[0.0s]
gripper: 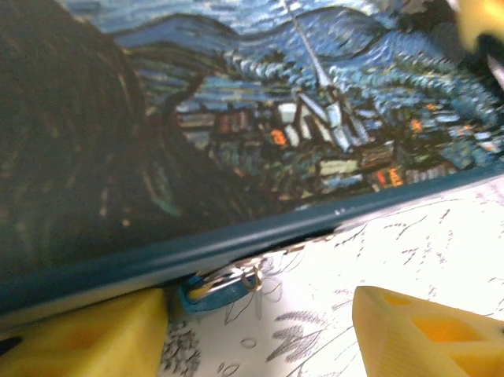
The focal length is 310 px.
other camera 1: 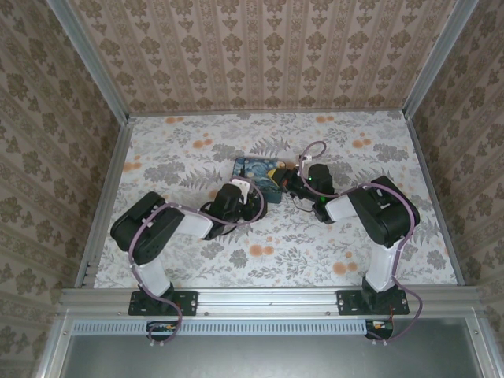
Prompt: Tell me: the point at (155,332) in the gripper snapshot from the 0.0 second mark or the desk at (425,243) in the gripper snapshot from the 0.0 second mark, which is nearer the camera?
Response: the point at (155,332) in the gripper snapshot from the 0.0 second mark

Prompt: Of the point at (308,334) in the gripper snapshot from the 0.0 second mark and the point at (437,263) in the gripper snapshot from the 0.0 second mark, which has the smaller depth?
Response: the point at (308,334) in the gripper snapshot from the 0.0 second mark

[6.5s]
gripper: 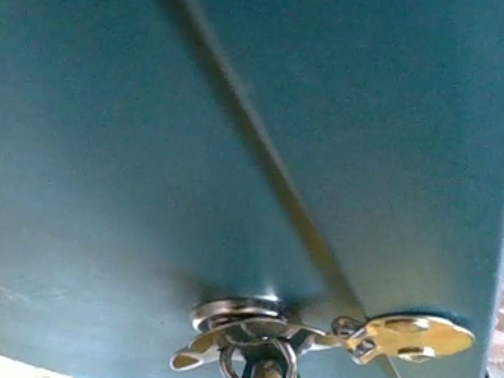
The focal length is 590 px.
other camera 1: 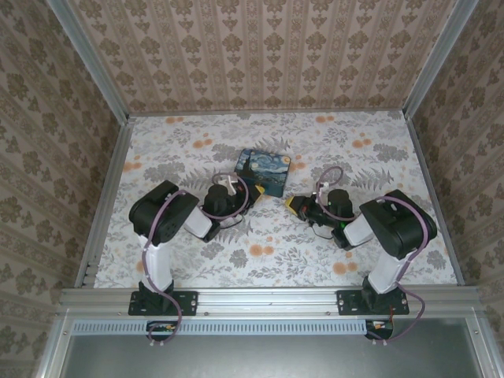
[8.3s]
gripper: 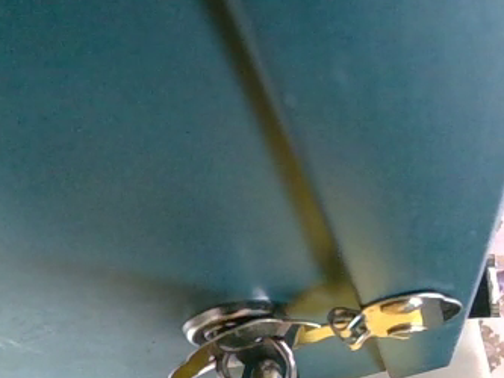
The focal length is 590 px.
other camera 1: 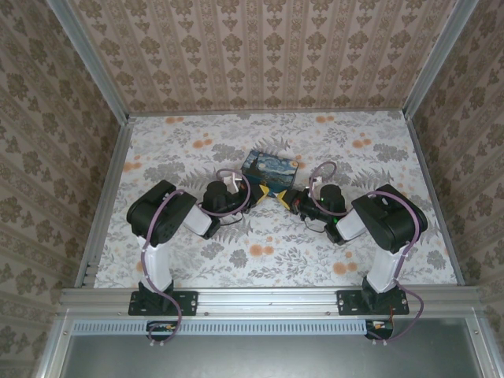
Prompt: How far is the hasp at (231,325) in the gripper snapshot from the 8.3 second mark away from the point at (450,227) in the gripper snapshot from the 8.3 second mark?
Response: 0.035 meters

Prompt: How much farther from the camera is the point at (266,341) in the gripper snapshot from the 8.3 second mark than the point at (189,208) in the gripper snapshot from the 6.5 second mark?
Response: 0.021 meters

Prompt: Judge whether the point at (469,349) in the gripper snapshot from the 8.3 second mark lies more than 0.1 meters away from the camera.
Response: yes

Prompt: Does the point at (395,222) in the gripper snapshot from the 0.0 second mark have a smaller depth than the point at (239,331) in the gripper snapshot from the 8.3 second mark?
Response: no

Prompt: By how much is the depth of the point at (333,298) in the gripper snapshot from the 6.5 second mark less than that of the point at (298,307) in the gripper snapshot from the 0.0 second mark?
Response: 0.038 meters

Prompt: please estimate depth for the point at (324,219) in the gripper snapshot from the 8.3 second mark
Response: 0.066 meters

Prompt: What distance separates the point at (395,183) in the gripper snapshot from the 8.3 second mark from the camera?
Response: 0.060 meters

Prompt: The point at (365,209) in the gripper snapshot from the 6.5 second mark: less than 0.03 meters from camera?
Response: no

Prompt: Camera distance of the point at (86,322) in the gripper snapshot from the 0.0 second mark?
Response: 0.071 meters

